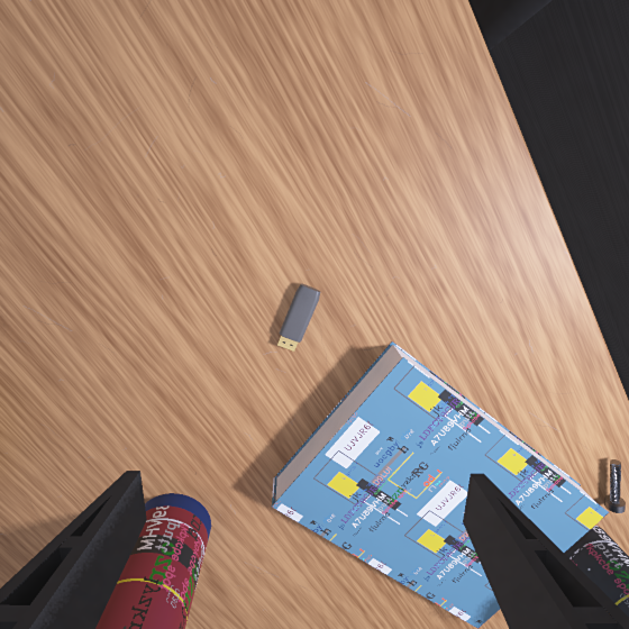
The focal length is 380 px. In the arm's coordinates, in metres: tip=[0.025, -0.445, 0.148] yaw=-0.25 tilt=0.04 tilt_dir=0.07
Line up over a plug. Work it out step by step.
Plug: pixel (298, 317)
Spot straight below the gripper: (299, 305)
Error right in the image ~ -0.001 m
Error up in the image ~ -0.009 m
Image right, in the arm's axes = (cos(yaw), sin(yaw)) = (cos(-0.25), sin(-0.25)) = (0.969, -0.247)
Image up, in the arm's axes = (-sin(yaw), cos(yaw)) = (0.247, 0.969)
Move = error right * image right + error up * image up = -0.001 * (0.969, -0.247) + (-0.009) * (0.247, 0.969) = (-0.003, -0.008) m
Goal = tip + move = (0.025, -0.445) + (-0.003, -0.008) = (0.022, -0.453) m
Length of the move = sqrt((-0.003)**2 + (-0.008)**2) = 0.009 m
Lined up before the move (within 0.02 m)? 0.009 < 0.02, so yes
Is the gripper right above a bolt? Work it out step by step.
Bolt: pixel (614, 489)
Spot straight below the gripper: (299, 305)
Error right in the image ~ 0.284 m
Error up in the image ~ -0.168 m
Image right, in the arm's axes = (cos(yaw), sin(yaw)) = (cos(-0.25), sin(-0.25)) = (0.969, -0.247)
Image up, in the arm's axes = (-sin(yaw), cos(yaw)) = (0.247, 0.969)
Move = error right * image right + error up * image up = 0.284 * (0.969, -0.247) + (-0.168) * (0.247, 0.969) = (0.234, -0.233) m
Goal = tip + move = (0.025, -0.445) + (0.234, -0.233) = (0.259, -0.678) m
Length of the move = sqrt(0.234**2 + (-0.233)**2) = 0.330 m
Lined up (within 0.02 m)? 0.330 >= 0.02, so no
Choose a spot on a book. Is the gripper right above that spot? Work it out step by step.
Book: pixel (417, 481)
Spot straight below the gripper: (299, 305)
Error right in the image ~ 0.095 m
Error up in the image ~ -0.136 m
Image right, in the arm's axes = (cos(yaw), sin(yaw)) = (cos(-0.25), sin(-0.25)) = (0.969, -0.247)
Image up, in the arm's axes = (-sin(yaw), cos(yaw)) = (0.247, 0.969)
Move = error right * image right + error up * image up = 0.095 * (0.969, -0.247) + (-0.136) * (0.247, 0.969) = (0.058, -0.155) m
Goal = tip + move = (0.025, -0.445) + (0.058, -0.155) = (0.083, -0.600) m
Length of the move = sqrt(0.058**2 + (-0.155)**2) = 0.165 m
Lined up (within 0.02 m)? 0.165 >= 0.02, so no
